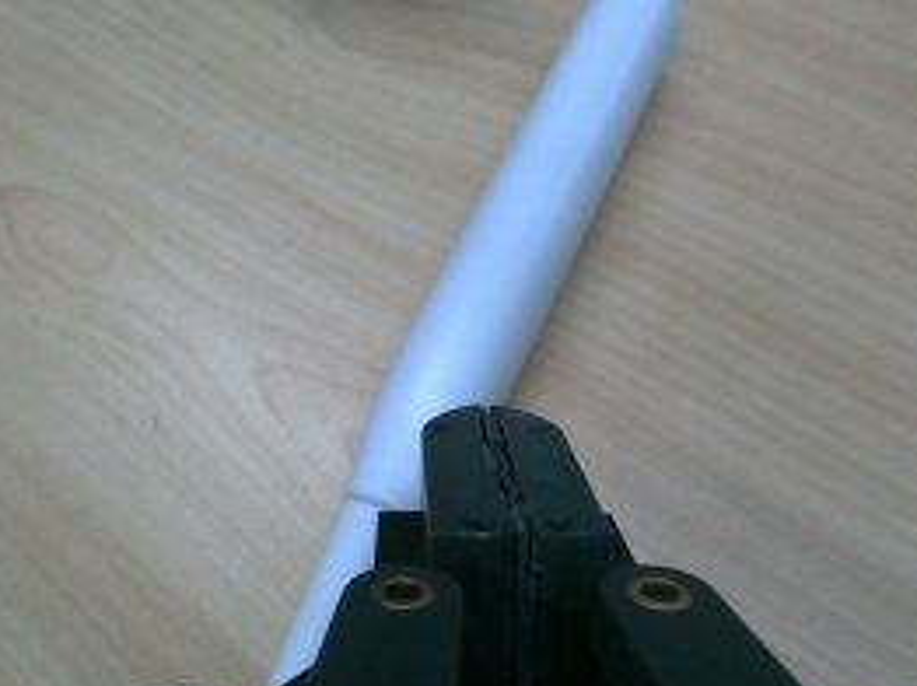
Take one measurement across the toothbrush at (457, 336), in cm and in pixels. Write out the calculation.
Actual size ≈ 2.3 cm
Edge pixels: (421, 318), (518, 366)
Size in the image = sqrt((518 - 421)^2 + (366 - 318)^2) = 108 px
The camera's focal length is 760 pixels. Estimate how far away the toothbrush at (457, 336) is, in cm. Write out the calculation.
Distance from the camera = focal length * actual size / size in the image = 760 * 2.3 / 108 = 16.2 cm
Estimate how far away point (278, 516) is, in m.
0.158
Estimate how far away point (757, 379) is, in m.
0.163
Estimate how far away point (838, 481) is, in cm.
15.2
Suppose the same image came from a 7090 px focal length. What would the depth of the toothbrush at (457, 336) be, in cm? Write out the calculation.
Distance from the camera = focal length * actual size / size in the image = 7090 * 2.3 / 108 = 151.0 cm
